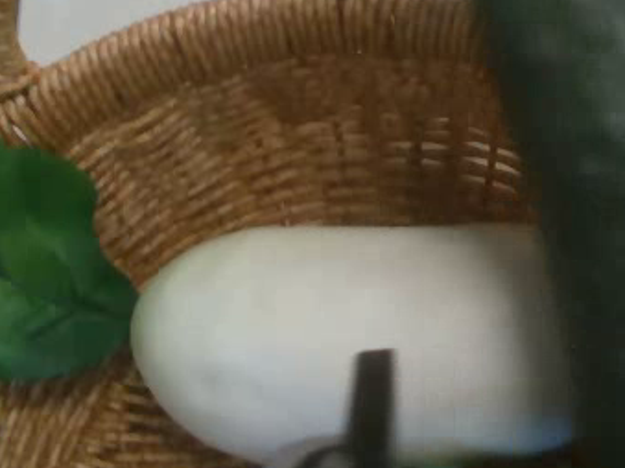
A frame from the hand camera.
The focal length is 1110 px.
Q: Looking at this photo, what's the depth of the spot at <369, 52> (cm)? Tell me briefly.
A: 27.4 cm or so.
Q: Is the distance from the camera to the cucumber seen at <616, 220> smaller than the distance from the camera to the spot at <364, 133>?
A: Yep
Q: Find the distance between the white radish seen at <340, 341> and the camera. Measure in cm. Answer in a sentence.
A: It's 25.1 cm away.
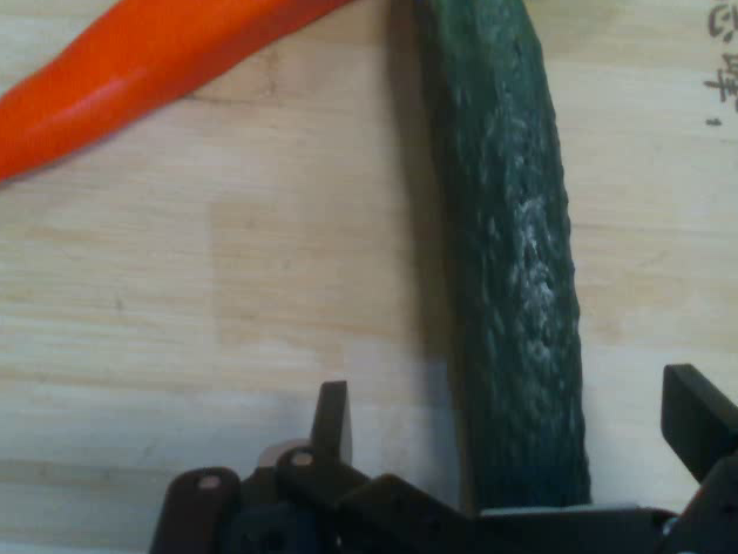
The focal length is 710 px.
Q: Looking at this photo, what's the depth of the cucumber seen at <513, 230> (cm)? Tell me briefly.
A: 19.9 cm or so.
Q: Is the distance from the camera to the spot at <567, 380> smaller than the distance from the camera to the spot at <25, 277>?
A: Yep
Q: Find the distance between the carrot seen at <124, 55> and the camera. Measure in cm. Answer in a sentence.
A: It's 21.5 cm away.
